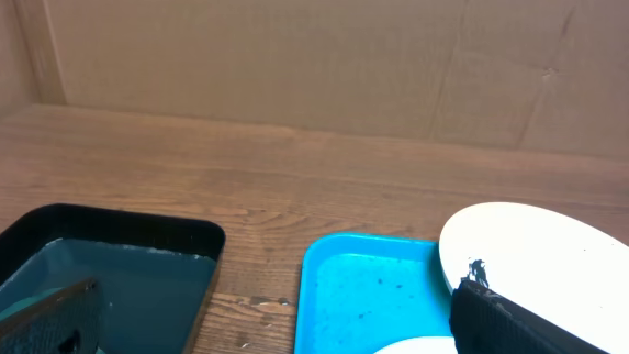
- Would it be wrong to say the part of the white plate at (554, 263) is in the right half of the picture?
= no
- If you cut the picture in two and binned the half with the part of the black tray at (157, 284), which half, right or left, did you bin?
= left
